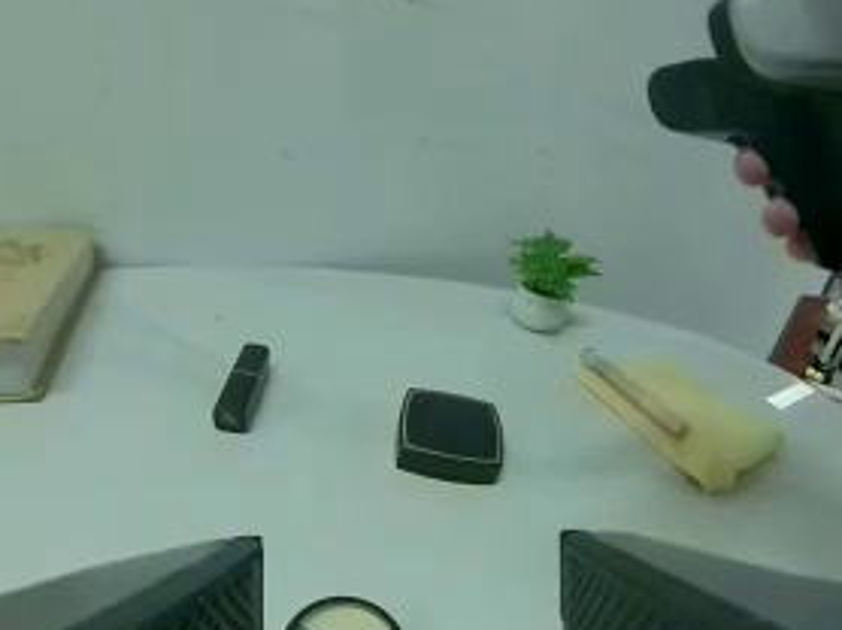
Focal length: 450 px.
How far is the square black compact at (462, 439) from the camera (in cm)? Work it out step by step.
Actual size ≈ 6.6 cm
Edges: (397, 426), (501, 447)
Size in pixels = √((501 − 397)² + (447 − 426)²) = 106 px
Depth = focal length × actual size / size in pixels = 450 × 6.6 / 106 = 28.0 cm
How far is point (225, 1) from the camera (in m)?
0.357
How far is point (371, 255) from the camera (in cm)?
55.5
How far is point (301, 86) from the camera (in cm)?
42.8
